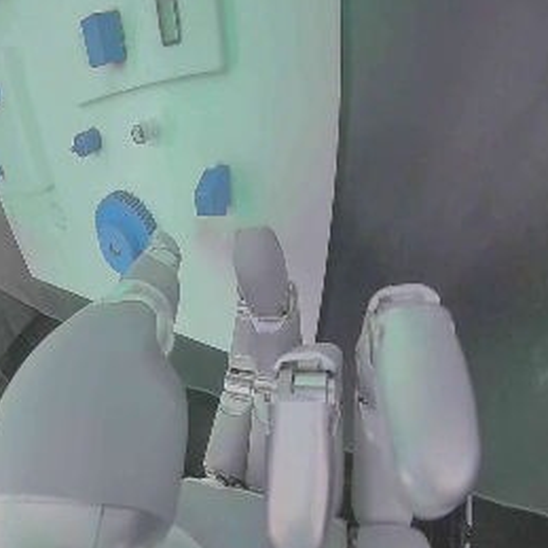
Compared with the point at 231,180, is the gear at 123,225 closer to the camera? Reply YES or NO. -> NO
